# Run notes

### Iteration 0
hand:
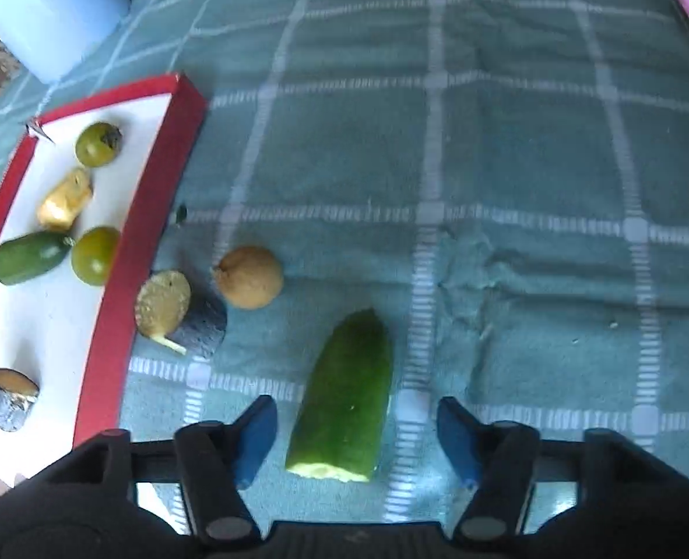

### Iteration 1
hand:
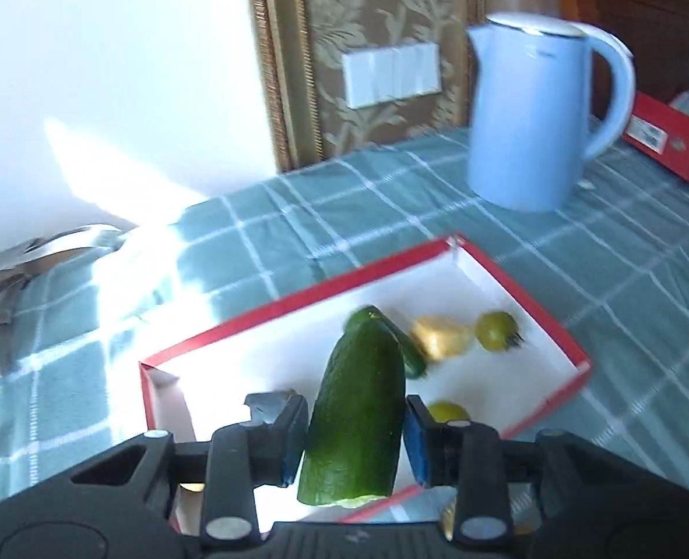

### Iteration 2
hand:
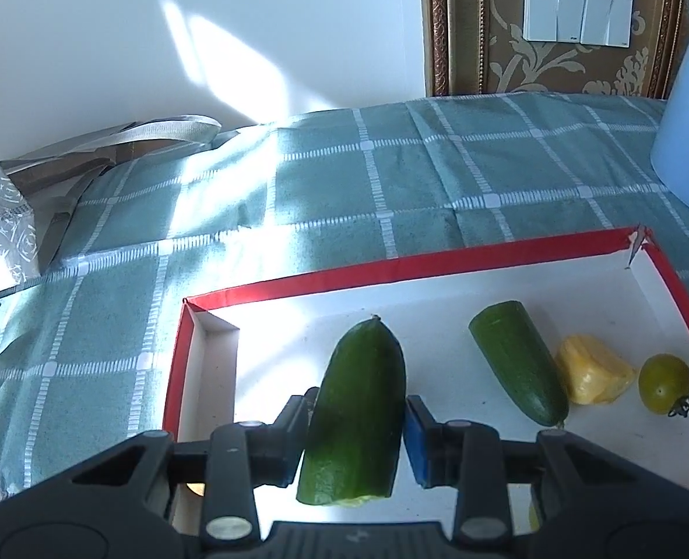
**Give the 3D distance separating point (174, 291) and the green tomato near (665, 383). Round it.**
0.33m.

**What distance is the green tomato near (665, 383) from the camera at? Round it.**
0.18m.

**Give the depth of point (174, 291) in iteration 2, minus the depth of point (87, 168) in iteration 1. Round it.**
-0.27m.

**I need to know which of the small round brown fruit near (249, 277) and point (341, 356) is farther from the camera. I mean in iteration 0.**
The small round brown fruit near (249, 277).

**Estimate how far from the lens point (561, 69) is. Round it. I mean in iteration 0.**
0.21m.

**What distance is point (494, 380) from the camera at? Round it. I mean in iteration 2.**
0.23m.

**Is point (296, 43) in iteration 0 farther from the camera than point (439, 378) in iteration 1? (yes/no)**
No.

